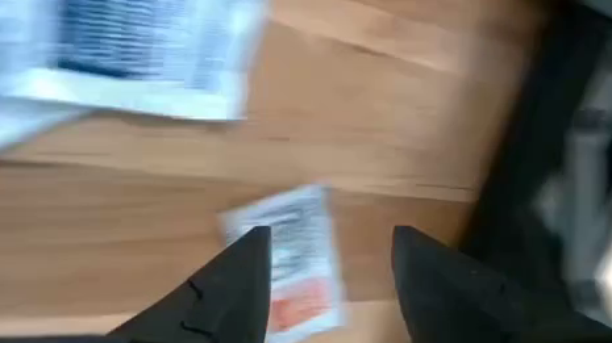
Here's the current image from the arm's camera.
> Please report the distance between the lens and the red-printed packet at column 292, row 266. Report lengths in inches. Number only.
5.8
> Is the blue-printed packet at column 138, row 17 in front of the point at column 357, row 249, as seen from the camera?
yes
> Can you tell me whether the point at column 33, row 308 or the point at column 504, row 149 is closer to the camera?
point at column 33, row 308
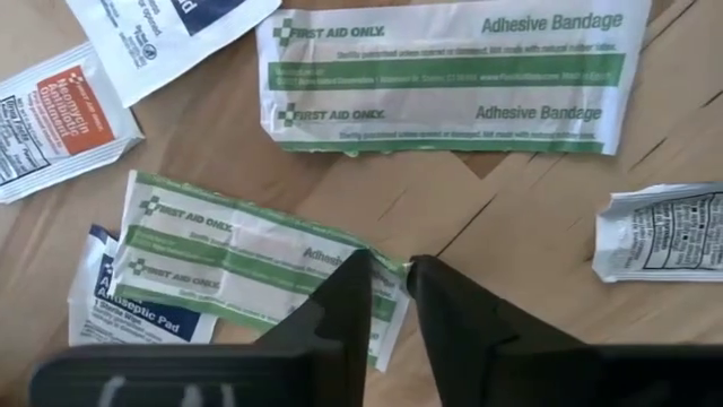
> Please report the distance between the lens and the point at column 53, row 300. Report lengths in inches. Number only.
4.4
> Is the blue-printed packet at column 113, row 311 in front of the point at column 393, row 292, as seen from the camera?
no
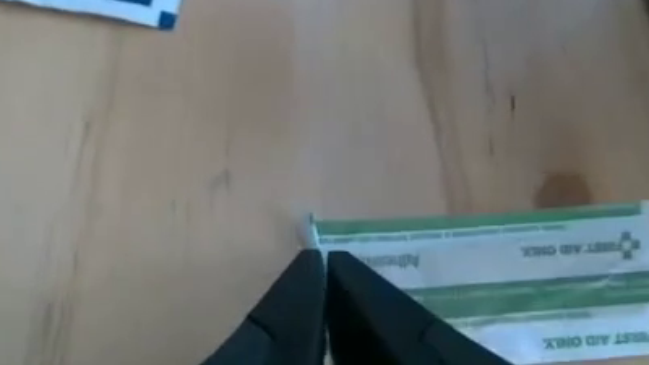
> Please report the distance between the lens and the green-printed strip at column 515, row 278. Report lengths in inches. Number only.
4.9
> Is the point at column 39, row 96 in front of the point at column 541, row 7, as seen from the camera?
yes
